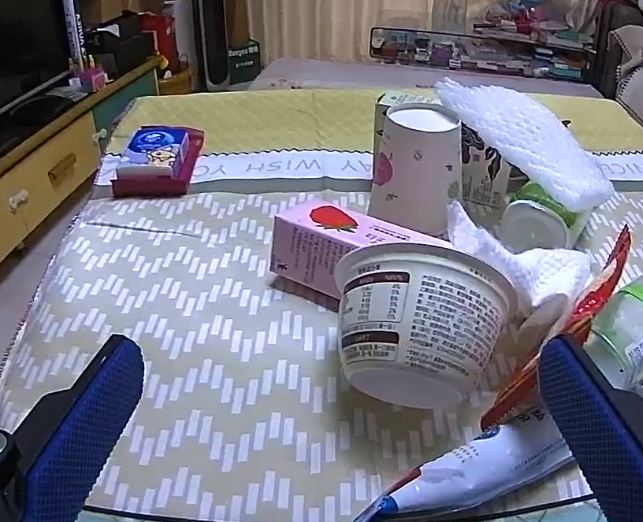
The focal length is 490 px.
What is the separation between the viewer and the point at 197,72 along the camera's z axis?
8.014 feet

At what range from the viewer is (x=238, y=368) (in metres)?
0.270

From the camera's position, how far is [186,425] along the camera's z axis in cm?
24.0

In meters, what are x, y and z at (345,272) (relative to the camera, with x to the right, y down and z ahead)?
(0.012, 0.006, 0.241)

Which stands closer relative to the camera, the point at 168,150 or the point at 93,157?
the point at 168,150

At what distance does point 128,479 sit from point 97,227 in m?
0.225

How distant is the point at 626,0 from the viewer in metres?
1.946

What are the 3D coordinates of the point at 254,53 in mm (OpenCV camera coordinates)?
(-405, -1212, 2663)

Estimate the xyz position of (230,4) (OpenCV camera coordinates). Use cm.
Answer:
(-53.2, -144.8, 245.9)

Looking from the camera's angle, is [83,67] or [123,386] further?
[83,67]

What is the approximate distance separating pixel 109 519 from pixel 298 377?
0.422 ft

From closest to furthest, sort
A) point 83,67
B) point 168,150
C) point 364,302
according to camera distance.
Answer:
point 364,302, point 168,150, point 83,67

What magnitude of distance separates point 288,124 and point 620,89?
2.080 m

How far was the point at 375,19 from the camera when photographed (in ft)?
8.874

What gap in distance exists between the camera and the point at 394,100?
390 millimetres

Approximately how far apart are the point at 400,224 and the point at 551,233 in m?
0.111

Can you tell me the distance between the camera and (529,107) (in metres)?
0.334

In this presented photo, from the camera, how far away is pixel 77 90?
1.703 metres

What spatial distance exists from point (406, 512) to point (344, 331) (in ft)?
0.290

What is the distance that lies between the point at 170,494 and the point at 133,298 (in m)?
0.146

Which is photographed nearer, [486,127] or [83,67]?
[486,127]

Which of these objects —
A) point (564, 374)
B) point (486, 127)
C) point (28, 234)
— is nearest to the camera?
point (564, 374)

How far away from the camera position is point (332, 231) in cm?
29.3
